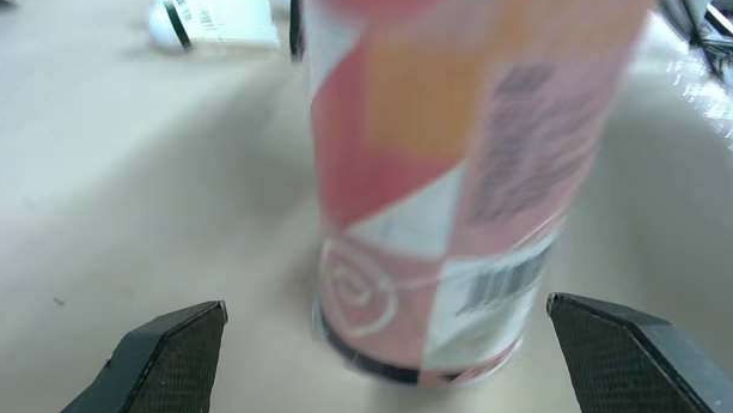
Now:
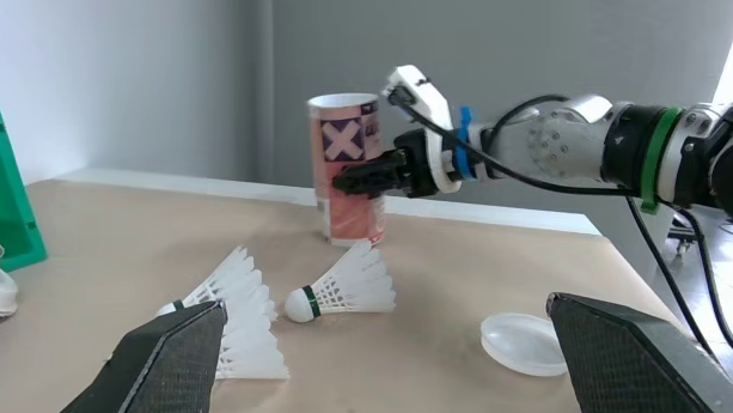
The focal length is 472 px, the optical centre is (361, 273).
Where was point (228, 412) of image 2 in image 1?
[235, 52]
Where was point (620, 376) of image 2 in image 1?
on the gripper
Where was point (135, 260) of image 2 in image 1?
out of view
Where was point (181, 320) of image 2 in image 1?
on the gripper
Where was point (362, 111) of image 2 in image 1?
out of view
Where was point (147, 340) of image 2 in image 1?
on the gripper
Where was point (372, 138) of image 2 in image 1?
out of view
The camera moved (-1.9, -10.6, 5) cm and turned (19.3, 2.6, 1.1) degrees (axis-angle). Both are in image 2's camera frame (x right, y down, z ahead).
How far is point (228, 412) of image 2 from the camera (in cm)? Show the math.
Same point in image 1: (235, 52)
Lens distortion: small
With the camera's turn undone = (235, 52) rotated by (-19.3, -2.6, -1.1) degrees = (222, 226)
Parallax in y = 226 − 412 = -186 px
Pixels from centre = 226 − 273 = -47 px
Depth = (focal length × move down − pixels from centre × move ahead) / parallax = (472 × (-10.6) − (-47) × 5) / (-186) = (-5003.2 − (-235)) / (-186) = -4768.2 / (-186) = 25.6 cm
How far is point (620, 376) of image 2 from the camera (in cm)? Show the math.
Same point in image 1: it moves with the camera, so can't triangulate
Estimated depth ≈ 7.6 cm
